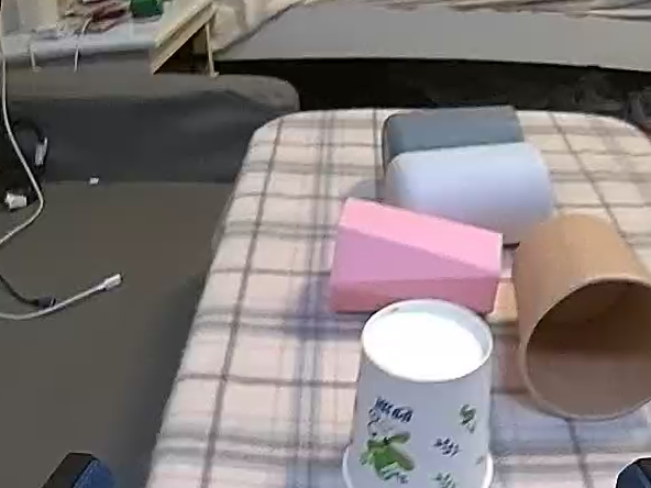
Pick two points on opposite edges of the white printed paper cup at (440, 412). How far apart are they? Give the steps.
True span ~ 5.5 cm
Endpoints: (355, 412), (489, 413)
Span in pixels = sqrt((489 - 355)**2 + (413 - 412)**2) = 134 px
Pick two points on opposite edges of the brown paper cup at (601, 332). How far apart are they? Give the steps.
True span ~ 10.9 cm
Endpoints: (592, 216), (608, 417)
Span in pixels = sqrt((608 - 592)**2 + (417 - 216)**2) = 202 px
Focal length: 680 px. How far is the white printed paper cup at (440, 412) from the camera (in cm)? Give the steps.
Distance = focal length * true span / span in pixels = 680 * 5.5 / 134 = 27.9 cm
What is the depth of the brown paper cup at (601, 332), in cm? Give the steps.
Distance = focal length * true span / span in pixels = 680 * 10.9 / 202 = 36.7 cm
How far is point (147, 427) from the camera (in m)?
0.602
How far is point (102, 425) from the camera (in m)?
0.598
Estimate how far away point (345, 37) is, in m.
1.630
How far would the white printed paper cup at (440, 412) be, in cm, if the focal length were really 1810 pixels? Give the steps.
Distance = focal length * true span / span in pixels = 1810 * 5.5 / 134 = 74.3 cm
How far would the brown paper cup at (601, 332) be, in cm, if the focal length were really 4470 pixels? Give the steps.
Distance = focal length * true span / span in pixels = 4470 * 10.9 / 202 = 241.2 cm
